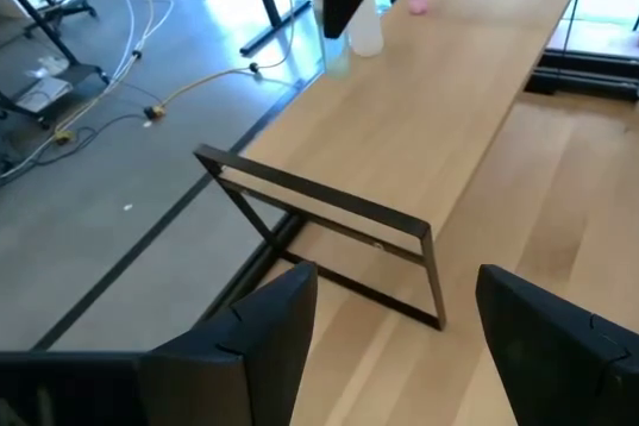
Prompt: Relative to the hand, does the bottle at <364, 27> fall on the left or right?
Response: My answer: left.

Prompt: What is the depth gap between the gripper fingertips and the bottle at <364, 27>, along the approach direction only? No need to be exact.
Response: Approx. 13 in.

Prompt: Is the bottle at <364, 27> higher or lower than the gripper's aim point in the wrist camera, and by what distance? No need to be exact.
Response: Around 4 in up, I think.

